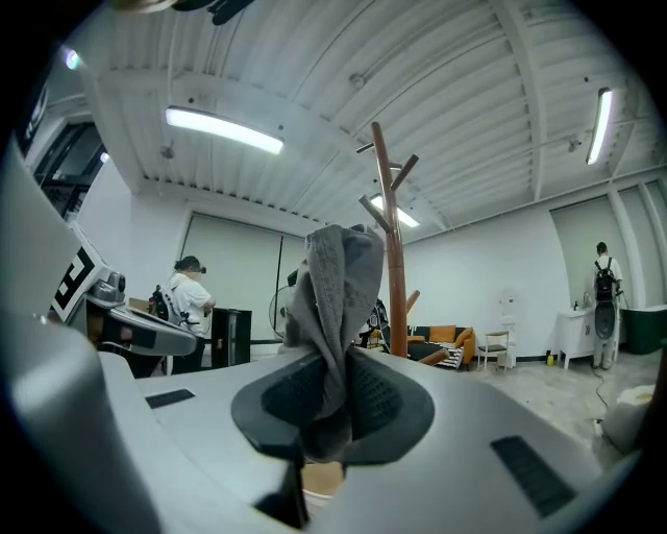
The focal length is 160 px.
Input: From the camera, how far is the point at (x=369, y=159)? In feet, please. A rough figure will do. Just the number.
Output: 7
Input: Estimate the camera's range to the stand at (x=391, y=241). In feet, please. A rough figure will do. Just the number.
Output: 1
Input: I'm checking: the point at (x=274, y=196) further than 4.8 feet from the camera?
Output: yes
Input: Tell me if the point at (x=191, y=231) is farther away than the point at (x=463, y=149).
Output: yes
Input: I wonder if the point at (x=207, y=353) is further away from the camera than the point at (x=197, y=229).
Output: no
Input: What is the distance between the camera and the point at (x=221, y=261)? In feet, please. A rough figure will do. Just the number.
Output: 11
Input: The point at (x=221, y=261) is how far from the stand at (x=391, y=241)? In feet, please. A rough figure will do. Just the number.
Output: 13
